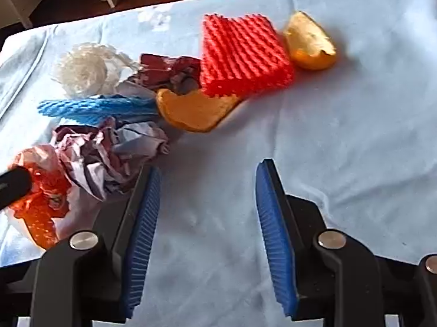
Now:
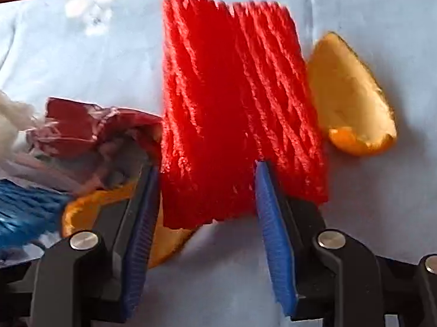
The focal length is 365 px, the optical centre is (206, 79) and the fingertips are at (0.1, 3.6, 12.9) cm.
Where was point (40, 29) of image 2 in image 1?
[120, 32]
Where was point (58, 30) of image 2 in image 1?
[133, 31]
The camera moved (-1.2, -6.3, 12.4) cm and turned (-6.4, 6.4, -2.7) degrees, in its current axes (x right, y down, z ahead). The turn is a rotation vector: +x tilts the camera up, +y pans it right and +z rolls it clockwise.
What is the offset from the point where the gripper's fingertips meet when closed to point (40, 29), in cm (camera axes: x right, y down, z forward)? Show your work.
In image 1: (120, 32)
Lens distortion: noticeable, but triangulation still works here
Corrected for the turn = (120, 32) rotated by (6.4, -6.4, 2.7) degrees = (77, -18)
Parallax in y = -18 - 29 = -47 px
Pixels from centre = -18 - 79 = -97 px
Depth = (focal length * move down - pixels from centre * move ahead) / parallax = (365 * (-6.3) - (-97) * 12.4) / (-47) = (-2299.5 - (-1202.8)) / (-47) = -1096.7 / (-47) = 23.3 cm
Right of the camera ~ -11.6 cm
Down from the camera ~ -3.5 cm
From the fingertips = (right, down, depth) - fingertips = (-11.6, -3.5, 23.3) - (0.1, 3.6, 12.9) = (-11.7, -7.1, 10.4) cm
Would closing now pinch that exact spot? no
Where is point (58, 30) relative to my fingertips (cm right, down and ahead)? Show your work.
In image 1: (133, 31)
Lens distortion: noticeable, but triangulation still works here
Corrected for the turn = (133, 31) rotated by (6.4, -6.4, 2.7) degrees = (91, -18)
Parallax in y = -18 - 30 = -48 px
Pixels from centre = -18 - 79 = -97 px
Depth = (focal length * move down - pixels from centre * move ahead) / parallax = (365 * (-6.3) - (-97) * 12.4) / (-48) = (-2299.5 - (-1202.8)) / (-48) = -1096.7 / (-48) = 22.8 cm
Right of the camera ~ -10.0 cm
Down from the camera ~ -3.3 cm
From the fingertips = (right, down, depth) - fingertips = (-10.0, -3.3, 22.8) - (0.1, 3.6, 12.9) = (-10.1, -6.9, 9.9) cm
Would closing now pinch that exact spot? no
